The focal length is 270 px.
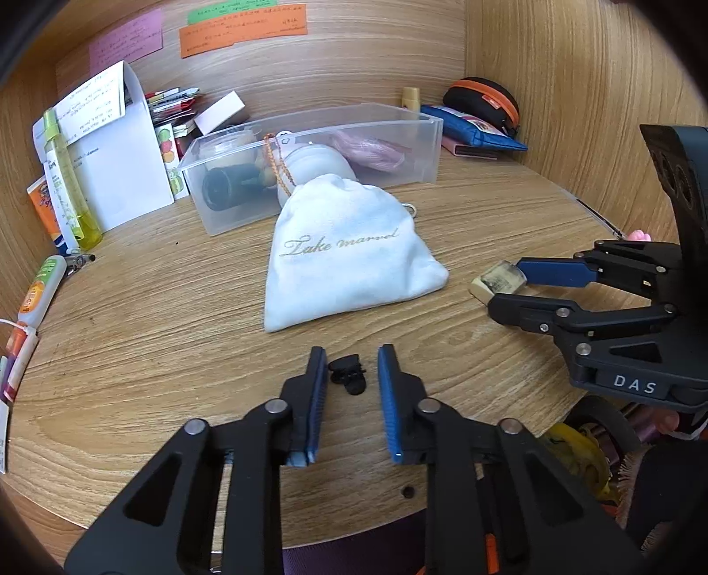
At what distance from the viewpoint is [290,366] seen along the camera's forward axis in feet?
0.42

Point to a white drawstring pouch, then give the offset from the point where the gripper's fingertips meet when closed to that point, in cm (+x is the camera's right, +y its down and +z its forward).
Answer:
[350,252], offset (-0.2, -5.4, 2.3)

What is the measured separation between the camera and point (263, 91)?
34.0 cm

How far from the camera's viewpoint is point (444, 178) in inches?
11.82

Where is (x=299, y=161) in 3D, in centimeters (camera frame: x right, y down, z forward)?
(-4.1, -9.5, 19.0)

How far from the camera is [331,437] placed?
0.337 feet

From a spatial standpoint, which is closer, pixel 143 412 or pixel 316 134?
pixel 143 412

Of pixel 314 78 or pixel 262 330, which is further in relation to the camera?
pixel 314 78

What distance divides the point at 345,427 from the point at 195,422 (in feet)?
0.21

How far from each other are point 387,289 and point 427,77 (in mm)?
488

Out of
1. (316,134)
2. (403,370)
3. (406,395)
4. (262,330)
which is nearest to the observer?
(406,395)

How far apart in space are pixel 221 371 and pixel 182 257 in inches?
5.12

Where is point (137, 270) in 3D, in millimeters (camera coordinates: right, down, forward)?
(-202, -15, 195)

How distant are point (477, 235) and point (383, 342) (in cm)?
13.5

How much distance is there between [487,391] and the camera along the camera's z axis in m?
0.11

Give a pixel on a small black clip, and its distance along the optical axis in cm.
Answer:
[348,375], 11.9 cm

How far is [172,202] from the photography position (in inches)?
11.60

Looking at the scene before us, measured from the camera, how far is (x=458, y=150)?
36.6 cm

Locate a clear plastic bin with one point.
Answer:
(436, 146)

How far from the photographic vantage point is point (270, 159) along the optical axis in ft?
0.65
